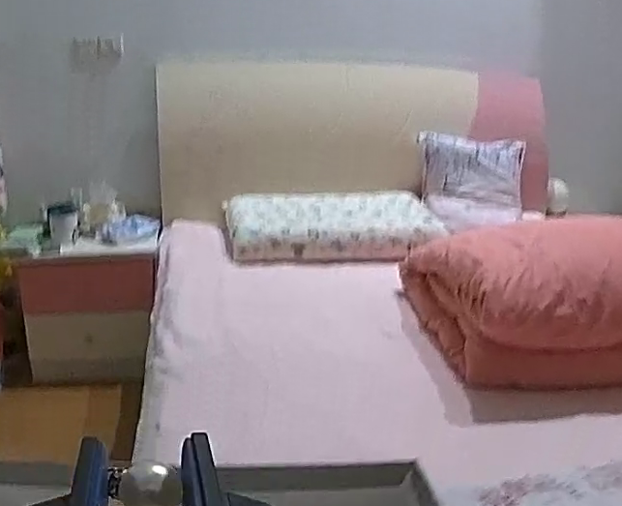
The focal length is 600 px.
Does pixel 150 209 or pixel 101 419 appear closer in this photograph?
pixel 101 419

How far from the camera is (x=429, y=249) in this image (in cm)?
135.5

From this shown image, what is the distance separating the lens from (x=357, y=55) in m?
2.06

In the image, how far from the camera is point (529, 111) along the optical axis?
216.1 centimetres

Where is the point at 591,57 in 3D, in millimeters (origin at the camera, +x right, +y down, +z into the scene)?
(1232, -816, 2240)

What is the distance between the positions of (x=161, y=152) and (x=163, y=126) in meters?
0.09

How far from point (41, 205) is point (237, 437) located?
4.770 feet

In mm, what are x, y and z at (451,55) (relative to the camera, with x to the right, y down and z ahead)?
(557, -730, 2129)

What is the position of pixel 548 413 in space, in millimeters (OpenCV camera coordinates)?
(440, 267, 985)

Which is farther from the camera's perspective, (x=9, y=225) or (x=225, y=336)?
(x=9, y=225)

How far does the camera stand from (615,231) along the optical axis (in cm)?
118.7

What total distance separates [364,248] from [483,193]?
609 millimetres

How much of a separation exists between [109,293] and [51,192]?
504 millimetres

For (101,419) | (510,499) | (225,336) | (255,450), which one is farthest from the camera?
(101,419)

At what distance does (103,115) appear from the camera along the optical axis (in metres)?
1.95

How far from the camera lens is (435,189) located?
80.88 inches

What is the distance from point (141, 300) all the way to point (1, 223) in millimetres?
617

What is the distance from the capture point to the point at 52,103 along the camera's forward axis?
190.0 centimetres

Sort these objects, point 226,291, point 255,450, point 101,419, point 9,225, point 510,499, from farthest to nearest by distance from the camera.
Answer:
point 9,225 > point 101,419 > point 226,291 > point 255,450 > point 510,499

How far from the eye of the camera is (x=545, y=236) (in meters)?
1.18

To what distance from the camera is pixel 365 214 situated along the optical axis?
72.96 inches

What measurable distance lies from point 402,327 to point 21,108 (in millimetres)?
1489

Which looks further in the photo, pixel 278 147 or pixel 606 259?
pixel 278 147
